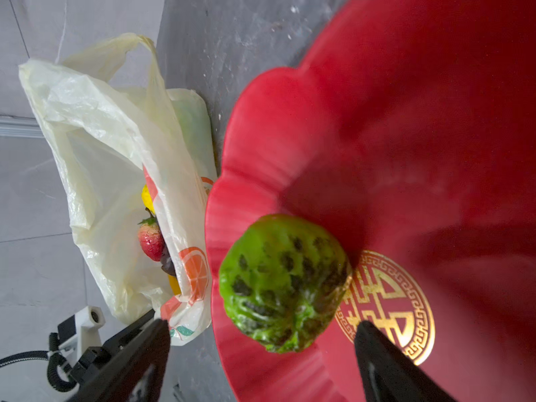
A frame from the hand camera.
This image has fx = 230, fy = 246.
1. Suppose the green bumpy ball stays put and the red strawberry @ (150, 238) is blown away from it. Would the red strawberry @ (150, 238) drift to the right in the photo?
no
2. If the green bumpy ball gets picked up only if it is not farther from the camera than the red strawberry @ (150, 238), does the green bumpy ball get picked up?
yes
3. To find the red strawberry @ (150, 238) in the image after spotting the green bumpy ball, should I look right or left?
left
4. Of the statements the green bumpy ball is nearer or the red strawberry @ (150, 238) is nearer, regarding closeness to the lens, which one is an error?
the red strawberry is nearer
